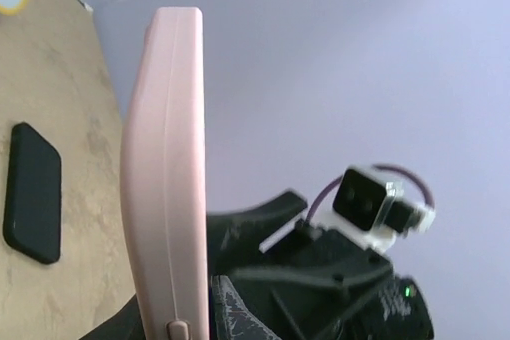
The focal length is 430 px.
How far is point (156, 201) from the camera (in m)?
0.067
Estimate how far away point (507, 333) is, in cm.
72.8
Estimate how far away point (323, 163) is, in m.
0.787
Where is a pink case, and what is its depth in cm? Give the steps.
Pixel: (164, 203)
Opposite edges: (124, 228), (205, 226)
Size in the image = √((205 − 124)² + (228 − 226)²) = 81 px
True size ≈ 1.3 cm
Distance = focal length × true size ÷ size in the image = 430 × 1.3 ÷ 81 = 6.9 cm
